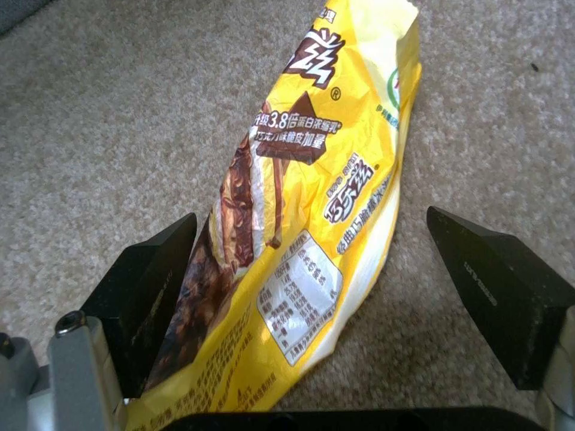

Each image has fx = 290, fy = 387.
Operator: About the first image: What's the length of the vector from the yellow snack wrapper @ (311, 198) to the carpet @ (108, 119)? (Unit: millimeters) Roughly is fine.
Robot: 135 millimetres.
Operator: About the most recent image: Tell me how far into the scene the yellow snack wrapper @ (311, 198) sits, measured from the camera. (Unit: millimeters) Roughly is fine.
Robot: 124 millimetres.
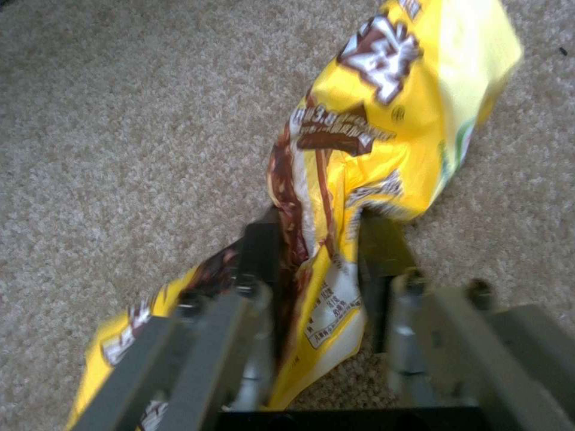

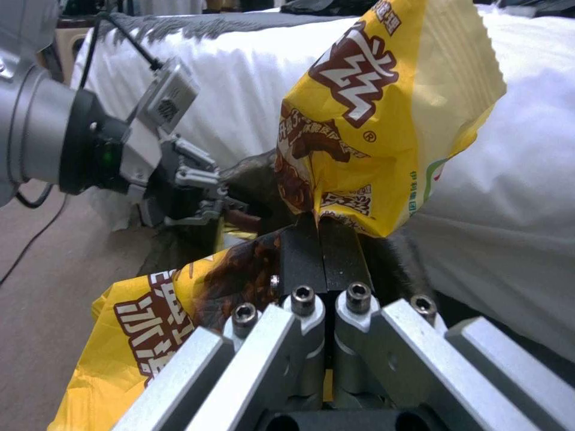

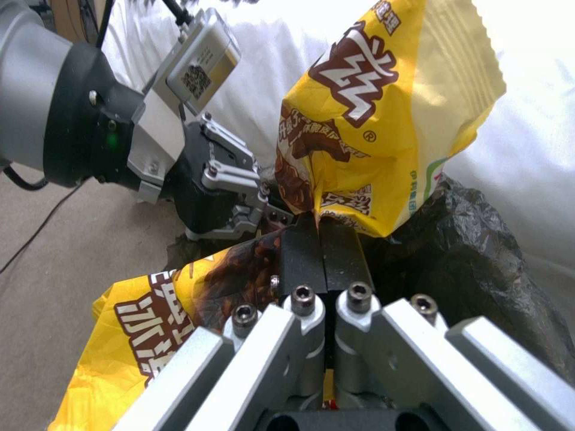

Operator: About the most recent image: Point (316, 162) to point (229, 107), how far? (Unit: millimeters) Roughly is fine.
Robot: 431 millimetres.
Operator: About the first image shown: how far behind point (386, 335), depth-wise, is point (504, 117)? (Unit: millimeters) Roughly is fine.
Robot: 23 millimetres.
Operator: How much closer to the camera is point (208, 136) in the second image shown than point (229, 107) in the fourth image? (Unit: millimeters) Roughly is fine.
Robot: 368 millimetres.
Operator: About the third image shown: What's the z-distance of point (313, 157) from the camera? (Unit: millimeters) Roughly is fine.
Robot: 125 millimetres.
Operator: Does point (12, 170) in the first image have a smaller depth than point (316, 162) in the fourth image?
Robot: No.
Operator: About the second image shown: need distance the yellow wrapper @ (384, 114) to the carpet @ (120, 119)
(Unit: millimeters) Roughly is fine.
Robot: 141 millimetres.
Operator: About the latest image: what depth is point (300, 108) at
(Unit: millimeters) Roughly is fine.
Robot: 120 millimetres.
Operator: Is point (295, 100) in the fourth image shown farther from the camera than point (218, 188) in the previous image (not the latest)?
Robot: No.
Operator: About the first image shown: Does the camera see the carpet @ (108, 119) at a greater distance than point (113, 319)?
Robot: Yes.
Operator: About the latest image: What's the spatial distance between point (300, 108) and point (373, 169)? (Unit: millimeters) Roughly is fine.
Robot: 36 millimetres.
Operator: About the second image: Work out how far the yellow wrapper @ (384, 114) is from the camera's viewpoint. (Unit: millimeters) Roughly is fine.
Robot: 109 millimetres.
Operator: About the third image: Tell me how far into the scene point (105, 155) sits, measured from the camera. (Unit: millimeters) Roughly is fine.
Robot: 229 millimetres.
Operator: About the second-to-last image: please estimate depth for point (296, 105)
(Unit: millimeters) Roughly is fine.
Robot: 118 millimetres.
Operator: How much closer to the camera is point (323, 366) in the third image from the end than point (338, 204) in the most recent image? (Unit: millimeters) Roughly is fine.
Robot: 25 millimetres.
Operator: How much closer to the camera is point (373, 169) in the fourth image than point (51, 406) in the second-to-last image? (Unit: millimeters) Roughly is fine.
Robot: 455 millimetres.
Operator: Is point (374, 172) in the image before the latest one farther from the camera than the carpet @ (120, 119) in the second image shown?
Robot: No.
